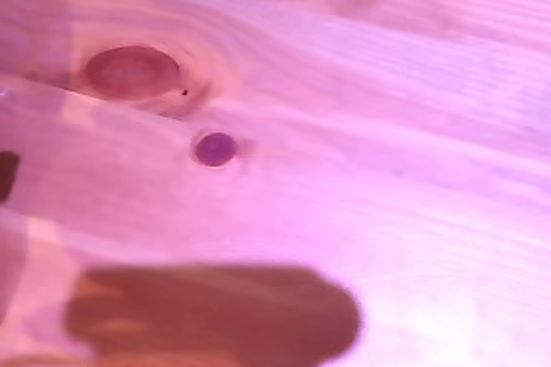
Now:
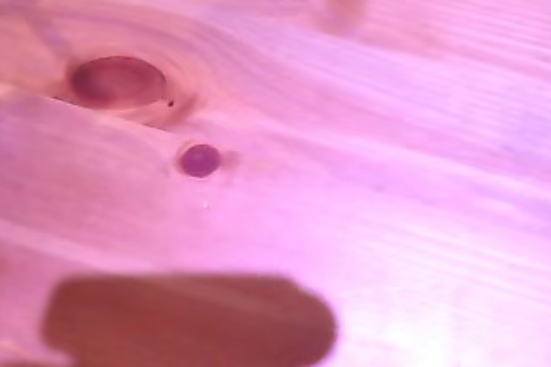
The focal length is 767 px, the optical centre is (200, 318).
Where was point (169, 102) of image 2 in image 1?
[183, 91]
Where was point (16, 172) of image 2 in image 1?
[31, 165]
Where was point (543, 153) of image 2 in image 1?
out of view
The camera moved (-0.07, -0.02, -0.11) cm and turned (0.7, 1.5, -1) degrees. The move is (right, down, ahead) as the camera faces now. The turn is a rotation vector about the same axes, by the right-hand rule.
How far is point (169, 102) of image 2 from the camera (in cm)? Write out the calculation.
Same point in image 1: (183, 91)
Lens distortion: small
With the camera's turn undone = (183, 91) rotated by (-0.7, -1.5, 1) degrees = (167, 101)
Disparity in x = 167 - 169 = -2 px, too small to triangulate
Depth ≈ 26.6 cm
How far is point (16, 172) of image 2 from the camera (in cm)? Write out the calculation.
Same point in image 1: (31, 165)
Lens distortion: small
With the camera's turn undone = (31, 165) rotated by (-0.7, -1.5, 1) degrees = (13, 171)
Disparity in x = 13 - 16 = -3 px, too small to triangulate
Depth ≈ 27.2 cm
